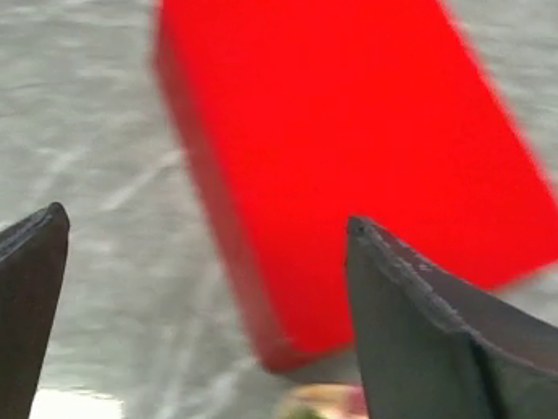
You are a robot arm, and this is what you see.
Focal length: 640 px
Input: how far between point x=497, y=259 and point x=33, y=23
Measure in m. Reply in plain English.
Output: A straight line from point x=497, y=259 to point x=33, y=23 would be 0.353 metres long.
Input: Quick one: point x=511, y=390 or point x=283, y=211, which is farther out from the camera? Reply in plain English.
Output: Given point x=283, y=211 and point x=511, y=390, the farther one from the lens is point x=283, y=211.
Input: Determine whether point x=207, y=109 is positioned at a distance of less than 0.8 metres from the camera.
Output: Yes
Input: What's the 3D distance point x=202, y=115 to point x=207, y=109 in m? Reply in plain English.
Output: The estimated distance from point x=207, y=109 to point x=202, y=115 is 0.005 metres.
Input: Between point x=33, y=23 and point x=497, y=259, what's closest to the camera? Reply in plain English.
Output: Depth-wise, of point x=33, y=23 and point x=497, y=259, the nearer is point x=497, y=259.
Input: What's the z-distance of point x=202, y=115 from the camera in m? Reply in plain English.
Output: Point x=202, y=115 has a depth from the camera of 0.361 metres.
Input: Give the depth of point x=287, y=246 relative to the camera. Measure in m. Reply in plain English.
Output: Point x=287, y=246 sits 0.342 metres from the camera.
